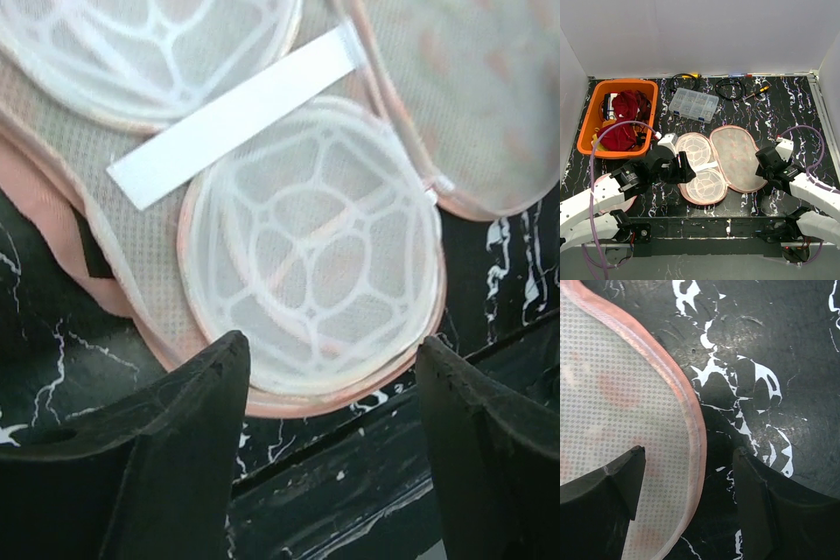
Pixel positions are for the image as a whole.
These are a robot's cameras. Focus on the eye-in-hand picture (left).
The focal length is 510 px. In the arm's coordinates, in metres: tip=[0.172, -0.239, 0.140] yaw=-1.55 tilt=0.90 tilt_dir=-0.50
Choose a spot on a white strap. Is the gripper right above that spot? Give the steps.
White strap: pixel (232, 99)
Going straight down, the gripper lands at: (217, 298)
Error right in the image ≈ 0.009 m
Error up in the image ≈ 0.090 m
Image right, in the arm's axes = (cos(yaw), sin(yaw)) = (cos(-1.55), sin(-1.55)) = (0.021, -1.000)
Image up, in the arm's axes = (-sin(yaw), cos(yaw)) = (1.000, 0.021)
Move = error right * image right + error up * image up = 0.009 * (0.021, -1.000) + 0.090 * (1.000, 0.021) = (0.090, -0.007) m
Goal = tip + move = (0.172, -0.239) + (0.090, -0.007) = (0.262, -0.246) m
Length of the move = sqrt(0.090^2 + (-0.007)^2) = 0.090 m
Lined up (within 0.02 m)? 0.090 >= 0.02, so no
